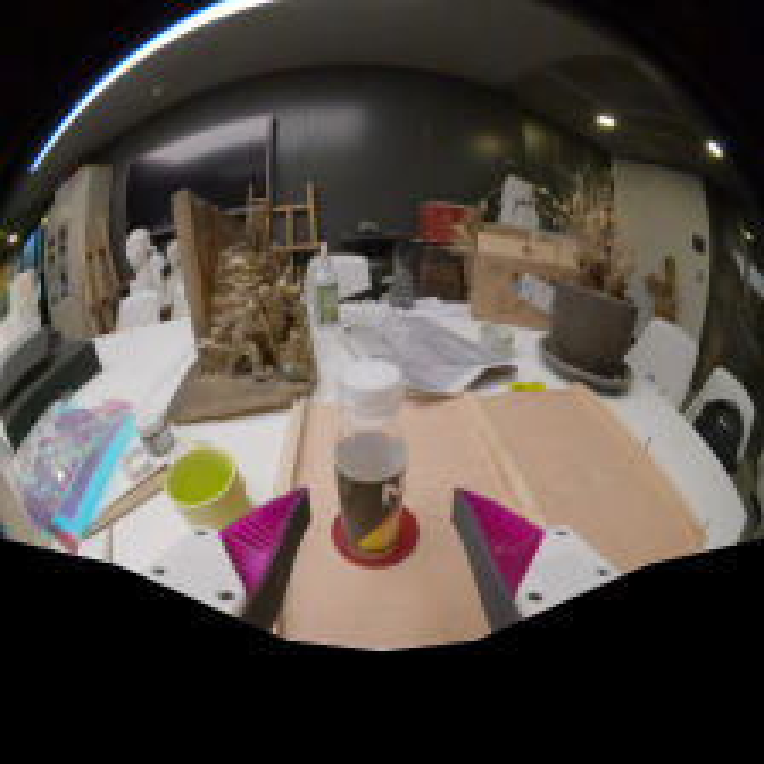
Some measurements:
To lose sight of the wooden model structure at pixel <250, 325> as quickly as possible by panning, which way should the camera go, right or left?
Right
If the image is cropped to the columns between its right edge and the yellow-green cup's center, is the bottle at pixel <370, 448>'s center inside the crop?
Yes
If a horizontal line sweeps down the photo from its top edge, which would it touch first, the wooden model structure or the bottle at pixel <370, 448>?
The wooden model structure
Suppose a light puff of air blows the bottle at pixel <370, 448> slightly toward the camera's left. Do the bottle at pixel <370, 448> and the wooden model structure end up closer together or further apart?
Closer together
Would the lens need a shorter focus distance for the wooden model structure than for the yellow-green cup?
No
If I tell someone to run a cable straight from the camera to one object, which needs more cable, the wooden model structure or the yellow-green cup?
The wooden model structure
